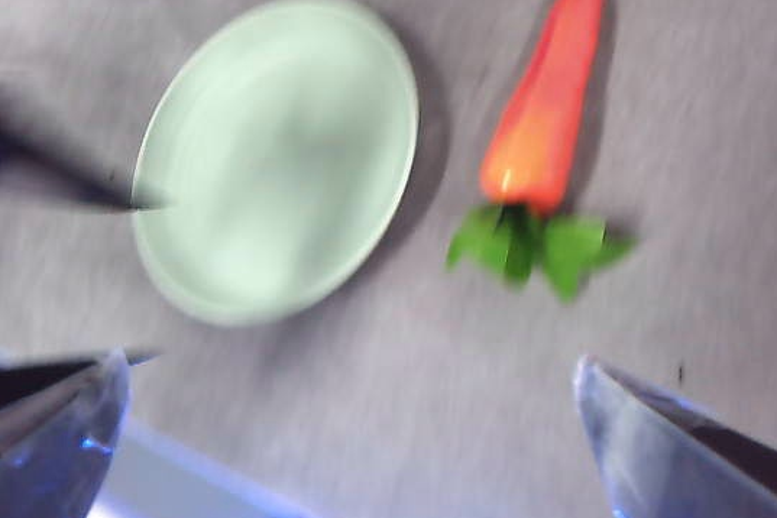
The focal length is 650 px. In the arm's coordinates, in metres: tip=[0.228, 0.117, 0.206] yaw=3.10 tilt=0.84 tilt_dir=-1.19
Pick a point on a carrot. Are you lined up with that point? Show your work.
Carrot: at (530, 152)
Going straight down, the gripper lands at: (535, 450)
Error right in the picture ≈ 0.019 m
Error up in the picture ≈ 0.128 m
Picture right, in the arm's axes = (cos(yaw), sin(yaw)) = (cos(3.10), sin(3.10)) = (-0.999, 0.042)
Picture up, in the arm's axes = (-sin(yaw), cos(yaw)) = (-0.042, -0.999)
Move = error right · picture right + error up · picture up = 0.019 · (-0.999, 0.042) + 0.128 · (-0.042, -0.999) = (-0.024, -0.127) m
Goal = tip + move = (0.228, 0.117) + (-0.024, -0.127) = (0.204, -0.010) m
Length of the move = √((-0.024)² + (-0.127)²) = 0.129 m
Lined up (within 0.02 m)? 0.129 ≥ 0.02, so no
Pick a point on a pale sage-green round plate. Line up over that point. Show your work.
Pale sage-green round plate: at (277, 155)
Going straight down, the gripper lands at: (535, 450)
Error right in the picture ≈ -0.146 m
Error up in the picture ≈ 0.186 m
Picture right, in the arm's axes = (cos(yaw), sin(yaw)) = (cos(3.10), sin(3.10)) = (-0.999, 0.042)
Picture up, in the arm's axes = (-sin(yaw), cos(yaw)) = (-0.042, -0.999)
Move = error right · picture right + error up · picture up = -0.146 · (-0.999, 0.042) + 0.186 · (-0.042, -0.999) = (0.138, -0.192) m
Goal = tip + move = (0.228, 0.117) + (0.138, -0.192) = (0.366, -0.075) m
Length of the move = √(0.138² + (-0.192)²) = 0.236 m
Lined up before moving (within 0.02 m)? 0.236 ≥ 0.02, so no
